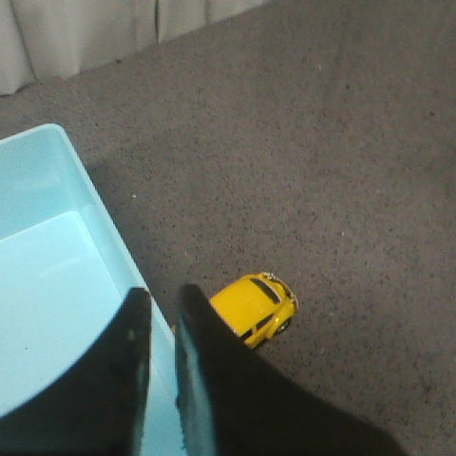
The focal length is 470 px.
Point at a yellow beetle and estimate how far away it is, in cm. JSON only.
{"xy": [257, 306], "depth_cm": 33.1}
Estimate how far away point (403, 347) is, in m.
0.342
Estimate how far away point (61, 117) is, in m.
0.532
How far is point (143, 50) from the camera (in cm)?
60.1
